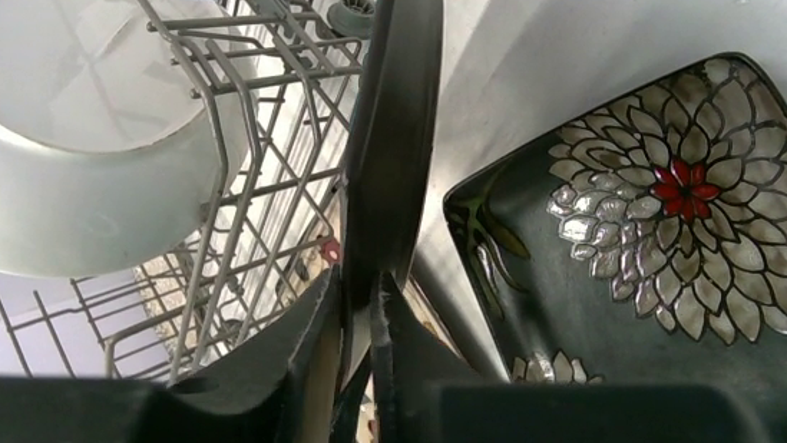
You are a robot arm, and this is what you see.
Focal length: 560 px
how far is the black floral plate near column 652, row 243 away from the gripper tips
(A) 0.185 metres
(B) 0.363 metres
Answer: A
